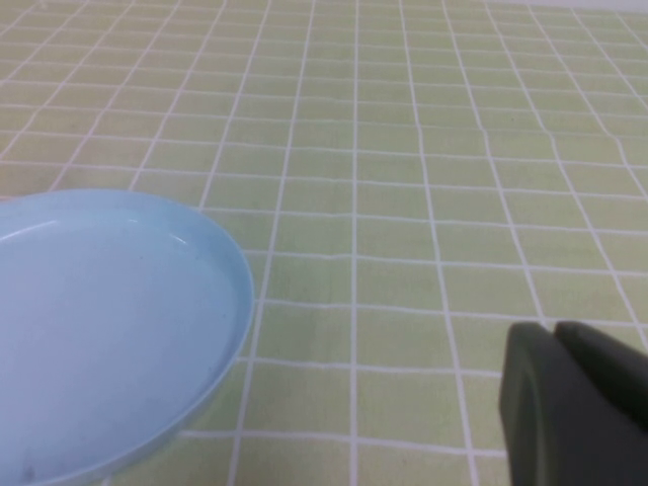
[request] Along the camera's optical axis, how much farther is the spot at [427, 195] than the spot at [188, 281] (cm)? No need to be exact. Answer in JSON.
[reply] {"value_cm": 8}
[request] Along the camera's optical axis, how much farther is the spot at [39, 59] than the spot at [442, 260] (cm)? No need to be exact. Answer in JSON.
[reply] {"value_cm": 21}
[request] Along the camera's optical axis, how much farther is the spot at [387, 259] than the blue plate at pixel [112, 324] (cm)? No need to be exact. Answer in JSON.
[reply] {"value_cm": 5}
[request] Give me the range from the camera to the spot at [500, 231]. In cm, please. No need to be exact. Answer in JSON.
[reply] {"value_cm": 40}
